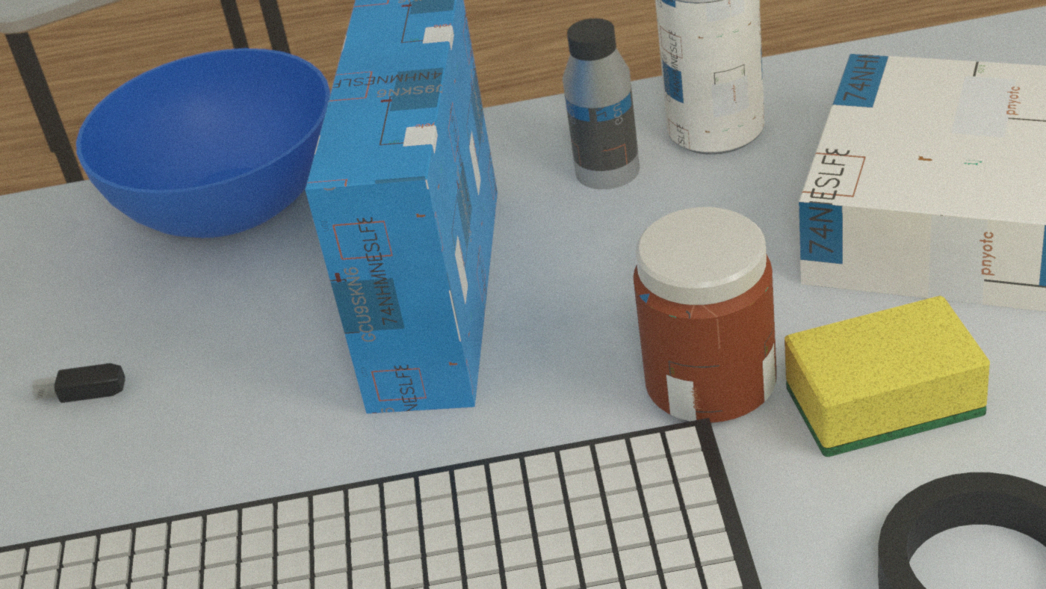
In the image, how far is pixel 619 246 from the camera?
39.03 inches

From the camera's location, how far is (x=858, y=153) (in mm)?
926

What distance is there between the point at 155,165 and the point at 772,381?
1.584 ft

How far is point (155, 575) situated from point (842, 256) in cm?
42.3

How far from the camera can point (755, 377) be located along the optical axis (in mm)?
842

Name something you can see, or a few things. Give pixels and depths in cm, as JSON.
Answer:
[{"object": "box", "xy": [407, 204], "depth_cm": 80.4}, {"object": "bottle", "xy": [600, 107], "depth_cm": 99.9}]

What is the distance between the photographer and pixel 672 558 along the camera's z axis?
2.521 ft

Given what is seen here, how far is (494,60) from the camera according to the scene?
2.946m

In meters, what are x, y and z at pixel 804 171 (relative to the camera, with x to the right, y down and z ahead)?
(0.183, -0.080, 1.026)

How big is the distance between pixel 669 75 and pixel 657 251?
244 millimetres

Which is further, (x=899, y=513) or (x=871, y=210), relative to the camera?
(x=871, y=210)

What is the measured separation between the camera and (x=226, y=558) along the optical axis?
31.81 inches

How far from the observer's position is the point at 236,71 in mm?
1114

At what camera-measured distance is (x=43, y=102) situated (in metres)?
2.426

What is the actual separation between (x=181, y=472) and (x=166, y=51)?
2386mm

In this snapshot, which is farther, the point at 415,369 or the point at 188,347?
the point at 188,347

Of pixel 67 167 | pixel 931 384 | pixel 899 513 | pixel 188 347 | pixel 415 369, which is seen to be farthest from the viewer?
pixel 67 167

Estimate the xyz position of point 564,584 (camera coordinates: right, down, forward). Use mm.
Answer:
(20, 141, 765)
